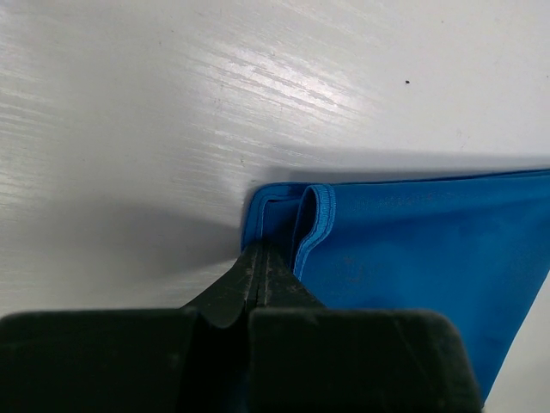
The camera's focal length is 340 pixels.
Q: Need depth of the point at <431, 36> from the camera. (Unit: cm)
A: about 14.5 cm
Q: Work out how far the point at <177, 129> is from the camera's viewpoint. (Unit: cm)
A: about 11.7 cm
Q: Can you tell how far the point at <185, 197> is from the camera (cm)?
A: about 12.8 cm
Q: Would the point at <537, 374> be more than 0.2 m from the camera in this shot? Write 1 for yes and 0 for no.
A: 1
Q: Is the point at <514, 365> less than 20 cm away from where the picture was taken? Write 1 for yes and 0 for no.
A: 0
